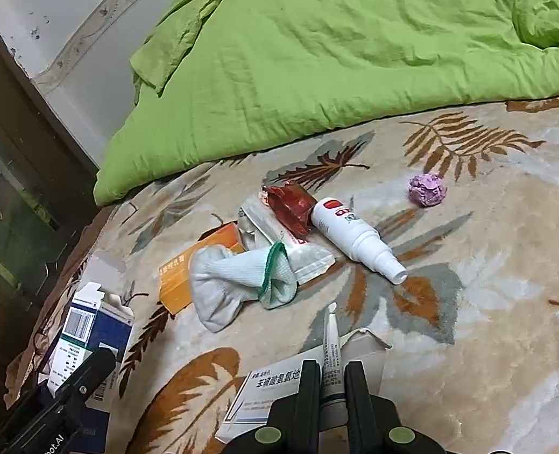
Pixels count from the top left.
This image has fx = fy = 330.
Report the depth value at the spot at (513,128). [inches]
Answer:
roughly 11.0 in
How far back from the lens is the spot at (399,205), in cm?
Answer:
roughly 27.5 cm
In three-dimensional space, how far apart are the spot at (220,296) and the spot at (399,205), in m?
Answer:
roughly 0.169 m
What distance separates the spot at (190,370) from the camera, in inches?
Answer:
roughly 10.0 in
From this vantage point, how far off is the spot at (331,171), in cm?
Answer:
roughly 37.5 cm
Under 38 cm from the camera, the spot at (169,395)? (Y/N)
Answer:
Y
